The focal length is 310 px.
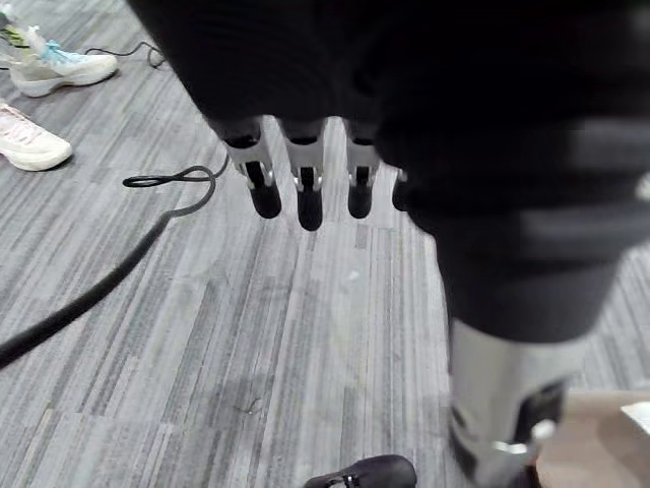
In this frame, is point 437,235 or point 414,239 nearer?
point 437,235

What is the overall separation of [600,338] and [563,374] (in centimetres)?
85.0

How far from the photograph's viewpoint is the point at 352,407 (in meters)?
0.564

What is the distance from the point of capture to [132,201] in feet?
2.367

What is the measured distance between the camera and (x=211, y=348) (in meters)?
0.580

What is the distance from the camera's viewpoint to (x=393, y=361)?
61.4 centimetres

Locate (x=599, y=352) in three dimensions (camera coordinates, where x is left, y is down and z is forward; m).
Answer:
(-0.583, 0.216, 0.672)

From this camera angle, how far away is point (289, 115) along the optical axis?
0.077m

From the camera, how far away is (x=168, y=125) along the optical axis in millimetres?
863

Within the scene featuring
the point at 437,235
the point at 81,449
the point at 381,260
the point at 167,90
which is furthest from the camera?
the point at 167,90

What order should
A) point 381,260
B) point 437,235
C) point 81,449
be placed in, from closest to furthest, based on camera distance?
point 437,235 → point 81,449 → point 381,260

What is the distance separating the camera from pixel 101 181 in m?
0.740

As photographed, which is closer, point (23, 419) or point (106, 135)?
point (23, 419)

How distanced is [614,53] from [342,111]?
1.87 inches

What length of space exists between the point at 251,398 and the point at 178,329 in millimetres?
191

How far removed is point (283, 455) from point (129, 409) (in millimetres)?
270

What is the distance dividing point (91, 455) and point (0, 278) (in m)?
0.392

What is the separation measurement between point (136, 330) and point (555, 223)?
683 mm

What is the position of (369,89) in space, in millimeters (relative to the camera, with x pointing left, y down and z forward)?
(-6, -28, 53)

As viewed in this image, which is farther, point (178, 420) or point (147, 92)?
point (147, 92)

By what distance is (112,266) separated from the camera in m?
0.633

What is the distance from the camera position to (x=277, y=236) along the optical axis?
28.46 inches

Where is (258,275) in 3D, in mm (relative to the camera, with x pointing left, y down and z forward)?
(163, 47, 667)
